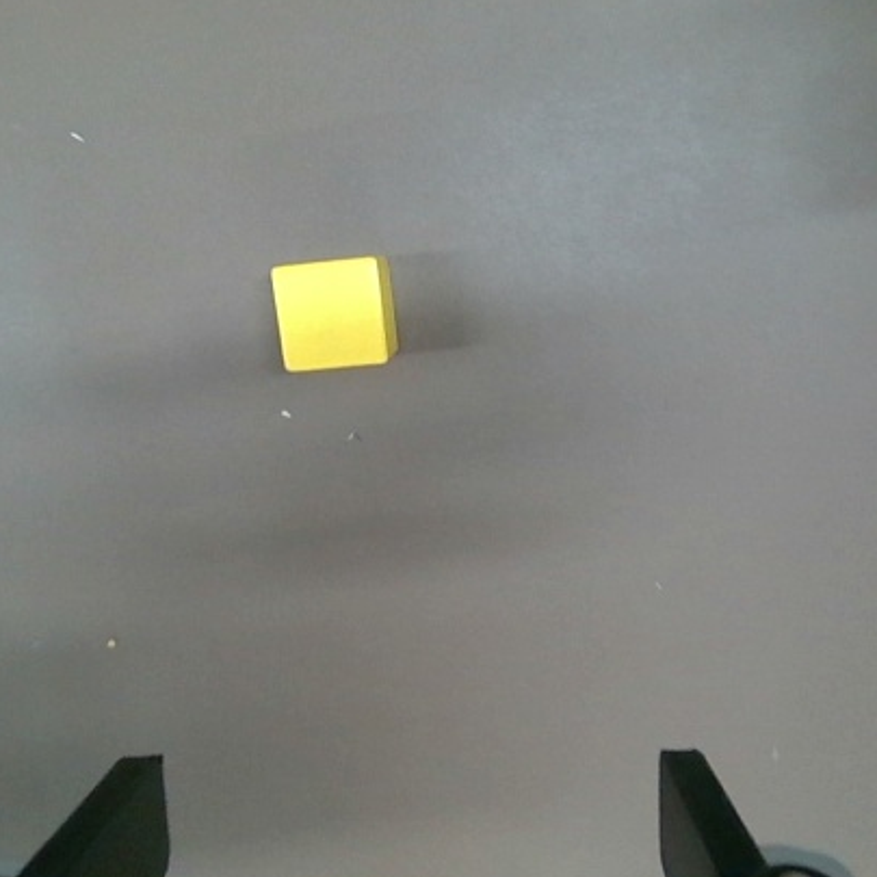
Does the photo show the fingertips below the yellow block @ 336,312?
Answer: yep
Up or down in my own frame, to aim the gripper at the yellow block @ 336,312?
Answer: up
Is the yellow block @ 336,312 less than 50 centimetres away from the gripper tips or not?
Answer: yep
